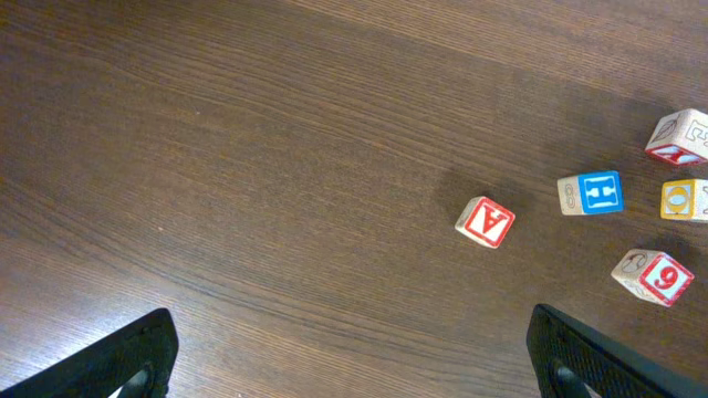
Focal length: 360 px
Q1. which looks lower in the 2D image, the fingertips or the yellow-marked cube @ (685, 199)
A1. the fingertips

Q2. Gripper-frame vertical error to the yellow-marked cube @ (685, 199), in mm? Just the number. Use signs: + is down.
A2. +47

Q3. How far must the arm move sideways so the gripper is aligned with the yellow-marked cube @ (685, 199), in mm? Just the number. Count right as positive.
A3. +253

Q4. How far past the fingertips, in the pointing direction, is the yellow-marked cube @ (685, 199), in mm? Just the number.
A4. 174

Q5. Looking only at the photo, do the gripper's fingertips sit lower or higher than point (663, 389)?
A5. higher

